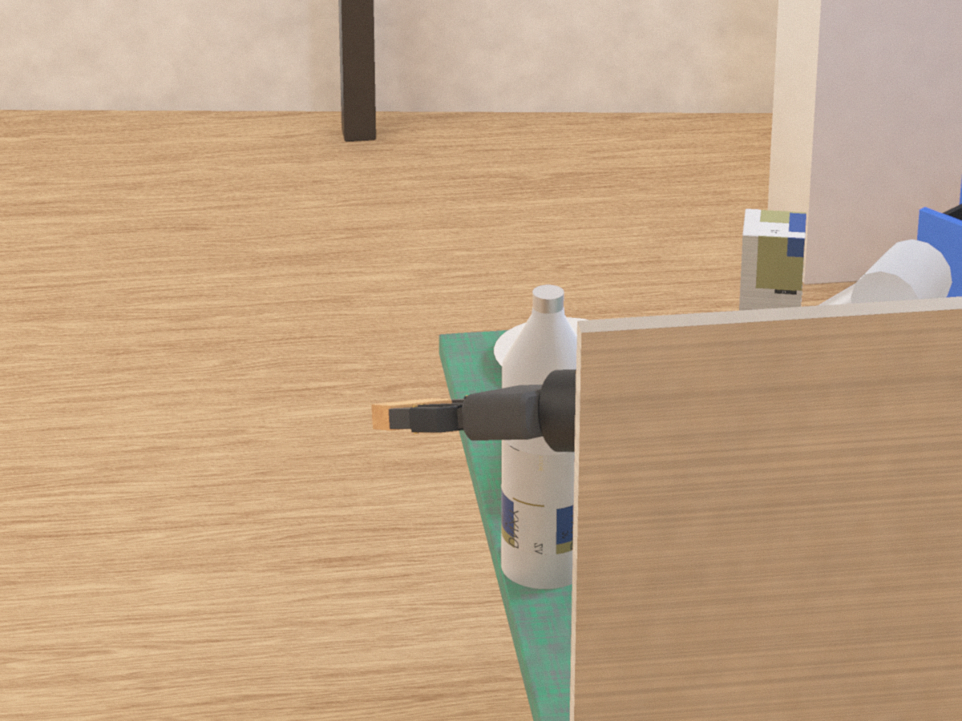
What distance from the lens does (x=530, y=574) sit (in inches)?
116.09

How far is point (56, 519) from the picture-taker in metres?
4.267

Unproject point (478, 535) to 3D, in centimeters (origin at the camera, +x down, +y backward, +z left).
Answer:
(25.0, -422.9, 0.4)

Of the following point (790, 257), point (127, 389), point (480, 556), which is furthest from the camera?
point (127, 389)

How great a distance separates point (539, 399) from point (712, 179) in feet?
8.808

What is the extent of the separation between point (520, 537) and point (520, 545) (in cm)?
1.0

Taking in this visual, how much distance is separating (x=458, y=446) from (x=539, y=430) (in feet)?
5.927

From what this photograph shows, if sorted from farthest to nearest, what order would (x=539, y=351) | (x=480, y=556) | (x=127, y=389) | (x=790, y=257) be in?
1. (x=127, y=389)
2. (x=480, y=556)
3. (x=790, y=257)
4. (x=539, y=351)

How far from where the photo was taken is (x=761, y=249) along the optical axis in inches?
127.08

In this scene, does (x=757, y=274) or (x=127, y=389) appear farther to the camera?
(x=127, y=389)

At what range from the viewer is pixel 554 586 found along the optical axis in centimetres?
295.3

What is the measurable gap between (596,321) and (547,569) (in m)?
0.682

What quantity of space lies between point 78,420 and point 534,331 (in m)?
1.804

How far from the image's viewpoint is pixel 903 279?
2.382m

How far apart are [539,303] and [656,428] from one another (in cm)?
51.6

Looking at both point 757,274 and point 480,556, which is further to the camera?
point 480,556

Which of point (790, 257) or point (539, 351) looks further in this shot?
point (790, 257)

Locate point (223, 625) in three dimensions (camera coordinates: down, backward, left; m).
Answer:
(0.361, -4.026, 0.351)

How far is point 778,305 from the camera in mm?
3258

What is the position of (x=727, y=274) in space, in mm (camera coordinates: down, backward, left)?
(-144, -4955, -413)

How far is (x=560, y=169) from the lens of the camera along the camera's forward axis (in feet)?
17.457

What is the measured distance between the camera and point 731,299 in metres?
4.875

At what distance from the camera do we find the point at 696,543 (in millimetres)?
2395
